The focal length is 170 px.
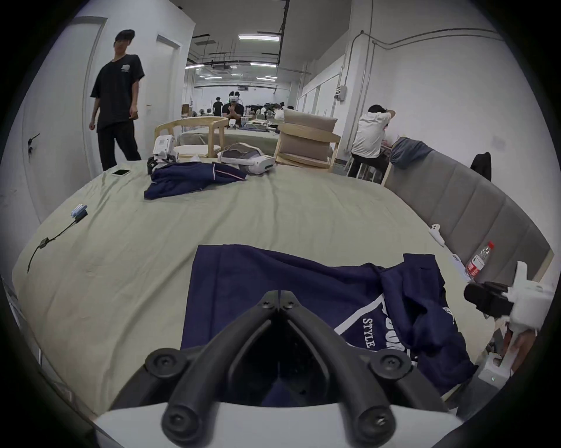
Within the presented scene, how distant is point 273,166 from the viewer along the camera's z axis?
89.3 centimetres

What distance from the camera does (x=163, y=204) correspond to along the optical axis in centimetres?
43.6

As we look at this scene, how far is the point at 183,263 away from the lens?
0.289 m

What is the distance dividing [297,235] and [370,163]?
1.949 meters

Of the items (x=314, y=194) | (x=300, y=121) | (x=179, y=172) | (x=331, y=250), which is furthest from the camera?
(x=300, y=121)

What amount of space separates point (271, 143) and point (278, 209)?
5.185 ft

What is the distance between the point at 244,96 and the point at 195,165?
7.674 m

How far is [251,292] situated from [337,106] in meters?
4.483

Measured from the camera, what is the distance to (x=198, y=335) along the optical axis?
0.601 ft

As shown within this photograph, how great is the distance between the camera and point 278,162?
57.47 inches

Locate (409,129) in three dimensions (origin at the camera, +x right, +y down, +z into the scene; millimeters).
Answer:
(2071, -1540, 1841)

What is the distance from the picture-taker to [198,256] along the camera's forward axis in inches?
11.79

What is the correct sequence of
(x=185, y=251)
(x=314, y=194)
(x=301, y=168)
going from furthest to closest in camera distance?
(x=301, y=168), (x=314, y=194), (x=185, y=251)

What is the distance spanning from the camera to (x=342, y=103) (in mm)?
3009

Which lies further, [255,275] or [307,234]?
[307,234]

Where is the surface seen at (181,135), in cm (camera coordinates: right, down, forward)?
(-120.1, -108.3, 158.6)

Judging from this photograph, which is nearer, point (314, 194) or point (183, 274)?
point (183, 274)

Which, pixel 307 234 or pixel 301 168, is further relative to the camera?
pixel 301 168

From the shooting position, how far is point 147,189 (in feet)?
1.536

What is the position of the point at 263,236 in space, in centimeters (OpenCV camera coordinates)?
(-4.0, 2.8, 39.8)

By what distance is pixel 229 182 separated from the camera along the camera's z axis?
0.622 m

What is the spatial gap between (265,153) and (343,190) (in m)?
1.387

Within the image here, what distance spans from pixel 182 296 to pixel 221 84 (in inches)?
335.01
